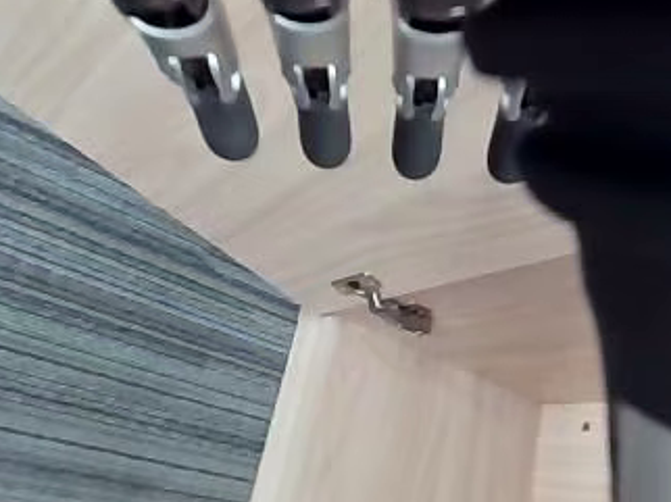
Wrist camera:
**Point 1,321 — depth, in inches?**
22.0

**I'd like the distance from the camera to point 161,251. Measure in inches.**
25.1

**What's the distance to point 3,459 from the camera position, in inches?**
21.1

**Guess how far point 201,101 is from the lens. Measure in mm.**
163

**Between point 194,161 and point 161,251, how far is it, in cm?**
17.8

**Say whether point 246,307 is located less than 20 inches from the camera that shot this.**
No.

